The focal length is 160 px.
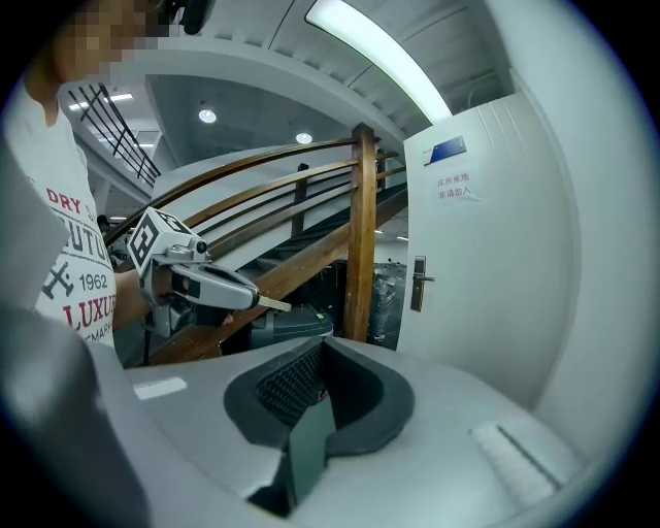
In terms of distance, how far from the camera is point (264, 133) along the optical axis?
6.345 ft

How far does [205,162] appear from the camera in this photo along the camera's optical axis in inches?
65.19

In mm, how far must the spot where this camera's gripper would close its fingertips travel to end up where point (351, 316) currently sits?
1203

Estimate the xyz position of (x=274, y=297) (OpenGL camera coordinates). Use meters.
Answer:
(-0.355, -0.232, -0.993)

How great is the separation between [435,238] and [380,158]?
1.078 meters

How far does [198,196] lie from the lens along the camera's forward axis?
1.697 m

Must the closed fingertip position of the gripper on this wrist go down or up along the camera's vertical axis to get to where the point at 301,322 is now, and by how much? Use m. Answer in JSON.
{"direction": "down", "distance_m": 0.332}

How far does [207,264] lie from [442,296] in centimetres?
102.0

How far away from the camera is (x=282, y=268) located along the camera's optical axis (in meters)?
1.012

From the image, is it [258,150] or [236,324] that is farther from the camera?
[258,150]

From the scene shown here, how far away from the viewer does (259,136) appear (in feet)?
6.309

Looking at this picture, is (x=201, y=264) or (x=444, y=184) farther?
(x=444, y=184)

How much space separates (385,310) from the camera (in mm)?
1598

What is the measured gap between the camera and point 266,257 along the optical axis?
6.502 ft

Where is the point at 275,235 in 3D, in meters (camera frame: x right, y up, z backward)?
(-0.826, 0.426, -2.371)

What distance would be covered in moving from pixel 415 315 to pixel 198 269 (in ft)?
3.566

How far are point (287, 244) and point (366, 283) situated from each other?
4.576 feet

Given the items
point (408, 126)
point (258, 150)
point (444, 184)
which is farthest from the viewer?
point (258, 150)

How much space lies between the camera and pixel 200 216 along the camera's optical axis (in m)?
0.655

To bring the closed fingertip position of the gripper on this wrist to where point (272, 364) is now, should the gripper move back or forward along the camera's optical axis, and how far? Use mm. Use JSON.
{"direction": "back", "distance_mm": 44}

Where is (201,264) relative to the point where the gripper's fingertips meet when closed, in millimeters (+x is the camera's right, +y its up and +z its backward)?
(-177, 50, -84)

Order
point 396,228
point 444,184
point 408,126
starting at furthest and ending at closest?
1. point 396,228
2. point 408,126
3. point 444,184

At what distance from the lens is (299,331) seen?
3.007 feet

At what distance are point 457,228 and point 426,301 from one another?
1.513 ft

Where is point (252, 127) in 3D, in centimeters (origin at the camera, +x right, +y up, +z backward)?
(-114.1, 203.1, -176.6)

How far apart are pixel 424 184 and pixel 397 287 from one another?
1.114 m

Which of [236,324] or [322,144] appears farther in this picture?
[322,144]
